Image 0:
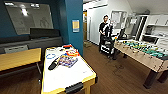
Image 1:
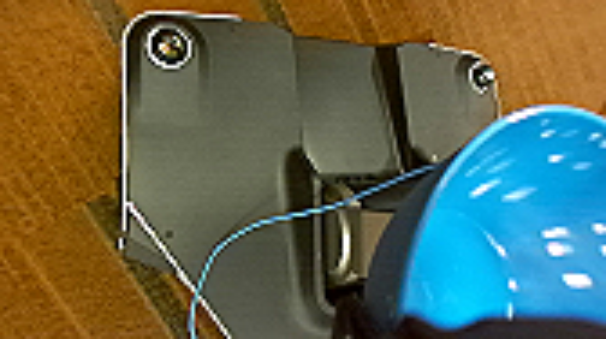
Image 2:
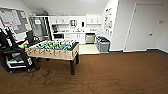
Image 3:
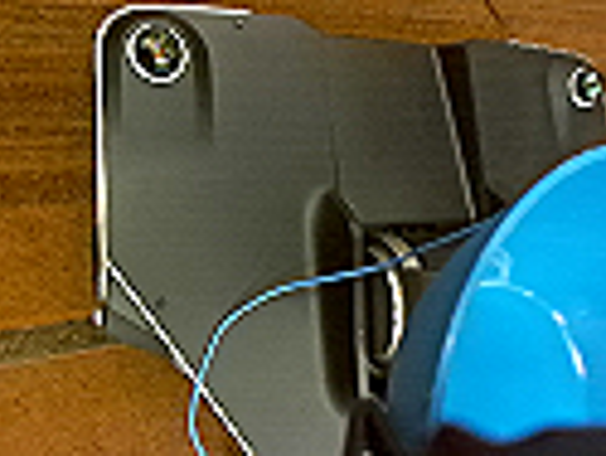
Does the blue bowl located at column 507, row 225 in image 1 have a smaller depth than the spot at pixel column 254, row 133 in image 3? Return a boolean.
true

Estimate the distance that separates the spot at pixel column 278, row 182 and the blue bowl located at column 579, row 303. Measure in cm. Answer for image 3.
30.5 cm

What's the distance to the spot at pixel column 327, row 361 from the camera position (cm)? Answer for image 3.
41.5 cm

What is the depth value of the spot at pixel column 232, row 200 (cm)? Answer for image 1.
41.3 cm

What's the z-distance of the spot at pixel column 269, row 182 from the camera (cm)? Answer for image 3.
43.4 cm

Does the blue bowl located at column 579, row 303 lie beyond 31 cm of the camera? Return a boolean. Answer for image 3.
false

